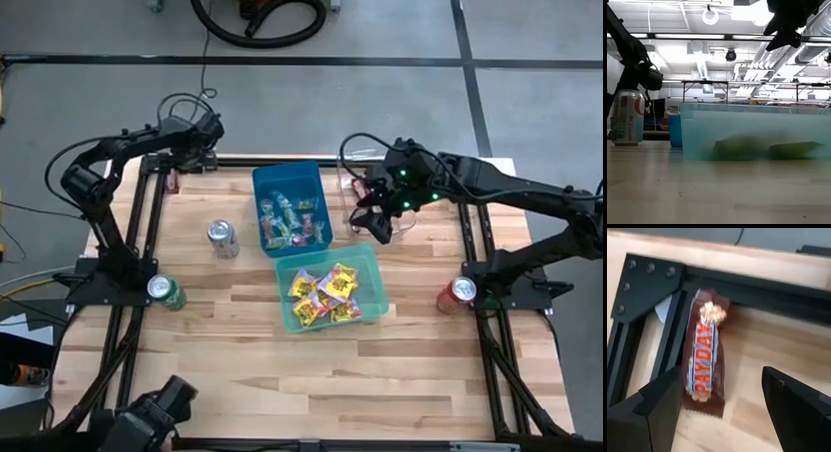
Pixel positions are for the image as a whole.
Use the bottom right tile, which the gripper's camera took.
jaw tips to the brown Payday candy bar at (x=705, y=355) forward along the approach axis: 3.1 cm.
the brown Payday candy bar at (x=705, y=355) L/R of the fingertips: Left.
